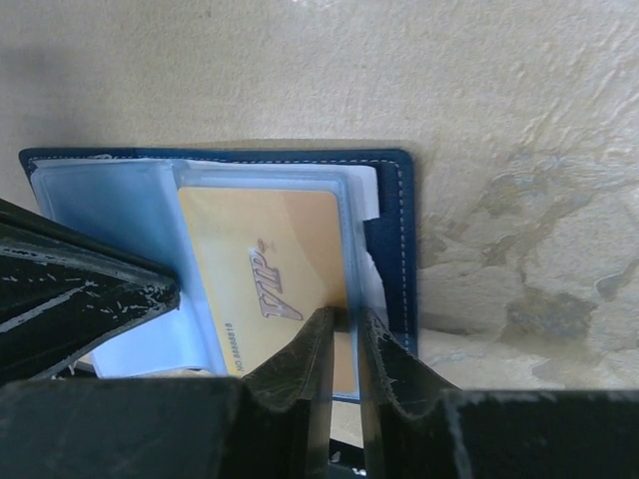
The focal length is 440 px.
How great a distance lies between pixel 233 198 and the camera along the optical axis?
146 millimetres

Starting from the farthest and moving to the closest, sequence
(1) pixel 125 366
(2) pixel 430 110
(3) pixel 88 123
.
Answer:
(1) pixel 125 366, (3) pixel 88 123, (2) pixel 430 110

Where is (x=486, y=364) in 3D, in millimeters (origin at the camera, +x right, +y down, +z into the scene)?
(58, 43, 145)

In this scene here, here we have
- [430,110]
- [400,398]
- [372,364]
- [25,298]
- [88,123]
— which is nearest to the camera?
[400,398]

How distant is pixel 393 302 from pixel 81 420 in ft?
0.387

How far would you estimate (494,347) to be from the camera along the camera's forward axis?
141mm

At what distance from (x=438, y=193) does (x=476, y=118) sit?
24 mm

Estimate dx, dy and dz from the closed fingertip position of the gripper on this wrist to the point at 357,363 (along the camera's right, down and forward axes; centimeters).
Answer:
(0.4, 1.5, 0.1)

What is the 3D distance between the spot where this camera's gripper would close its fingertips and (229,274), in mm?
46

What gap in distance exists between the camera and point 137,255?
0.543 ft

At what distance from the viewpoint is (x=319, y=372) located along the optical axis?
0.090 m

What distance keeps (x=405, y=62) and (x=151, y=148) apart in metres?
0.095

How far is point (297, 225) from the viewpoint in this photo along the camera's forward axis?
0.458 feet

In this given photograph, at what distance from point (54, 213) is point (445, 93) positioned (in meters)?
0.159

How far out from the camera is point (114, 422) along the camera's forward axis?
3.2cm

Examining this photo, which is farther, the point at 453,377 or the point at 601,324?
the point at 453,377

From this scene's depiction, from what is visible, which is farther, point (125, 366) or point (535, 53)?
point (125, 366)

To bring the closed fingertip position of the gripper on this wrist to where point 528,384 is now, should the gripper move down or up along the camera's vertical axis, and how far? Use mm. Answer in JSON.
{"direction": "down", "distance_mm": 22}

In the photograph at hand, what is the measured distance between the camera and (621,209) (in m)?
0.107

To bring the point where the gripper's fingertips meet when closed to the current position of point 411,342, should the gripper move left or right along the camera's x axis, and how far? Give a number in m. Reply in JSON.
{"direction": "right", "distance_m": 0.024}

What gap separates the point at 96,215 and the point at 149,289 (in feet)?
0.130

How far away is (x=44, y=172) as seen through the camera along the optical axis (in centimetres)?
17.7

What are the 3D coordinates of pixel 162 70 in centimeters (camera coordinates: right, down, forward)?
(-5.0, -5.4, 14.3)

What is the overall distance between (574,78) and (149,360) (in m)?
0.192

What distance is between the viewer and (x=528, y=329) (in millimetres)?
133

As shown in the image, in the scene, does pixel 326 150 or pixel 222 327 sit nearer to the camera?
pixel 326 150

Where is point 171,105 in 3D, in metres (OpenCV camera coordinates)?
(-0.049, -0.044, 0.147)
